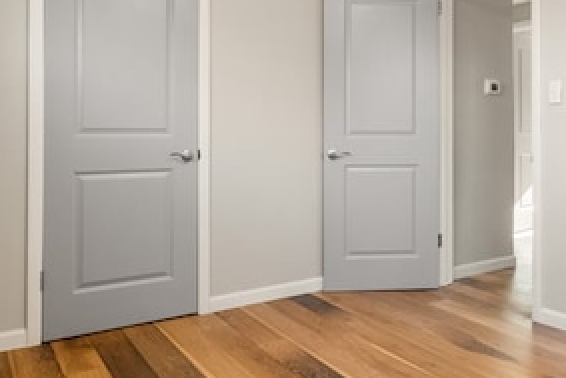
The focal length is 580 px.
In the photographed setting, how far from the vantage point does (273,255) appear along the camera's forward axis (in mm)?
3651

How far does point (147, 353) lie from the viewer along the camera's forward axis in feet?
9.41

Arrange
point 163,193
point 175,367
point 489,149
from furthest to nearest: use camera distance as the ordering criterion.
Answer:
point 489,149 > point 163,193 > point 175,367

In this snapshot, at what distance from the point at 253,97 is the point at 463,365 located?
6.23 feet

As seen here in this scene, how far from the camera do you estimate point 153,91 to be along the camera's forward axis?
319 cm

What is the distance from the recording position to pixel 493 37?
395cm

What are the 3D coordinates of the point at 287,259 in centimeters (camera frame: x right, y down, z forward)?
(5, 42, 370)

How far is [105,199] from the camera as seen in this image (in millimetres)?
3150

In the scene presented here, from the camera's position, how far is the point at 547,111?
9.48 feet

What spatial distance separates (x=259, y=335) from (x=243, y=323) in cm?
22

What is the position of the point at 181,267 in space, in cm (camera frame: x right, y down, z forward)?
(-53, 41, 336)

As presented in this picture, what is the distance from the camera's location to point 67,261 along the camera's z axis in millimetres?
3097

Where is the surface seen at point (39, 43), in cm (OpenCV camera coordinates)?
(-114, -71, 292)

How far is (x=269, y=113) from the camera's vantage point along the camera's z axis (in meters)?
3.55

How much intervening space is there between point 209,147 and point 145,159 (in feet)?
1.16

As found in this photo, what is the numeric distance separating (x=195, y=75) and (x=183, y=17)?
0.32 metres

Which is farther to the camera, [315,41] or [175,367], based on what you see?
[315,41]

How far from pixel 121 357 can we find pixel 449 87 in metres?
2.46

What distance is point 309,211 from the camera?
3.76 m

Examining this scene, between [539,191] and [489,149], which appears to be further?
[489,149]

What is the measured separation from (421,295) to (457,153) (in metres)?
1.00

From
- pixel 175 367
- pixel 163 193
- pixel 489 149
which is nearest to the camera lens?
pixel 175 367

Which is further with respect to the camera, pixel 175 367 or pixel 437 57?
pixel 437 57
